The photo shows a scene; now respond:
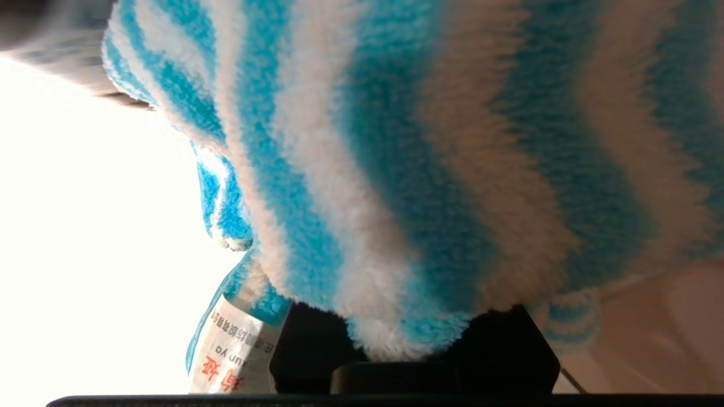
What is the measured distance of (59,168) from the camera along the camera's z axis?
0.25 m

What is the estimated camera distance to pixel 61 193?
0.26 metres

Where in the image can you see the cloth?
[429, 169]
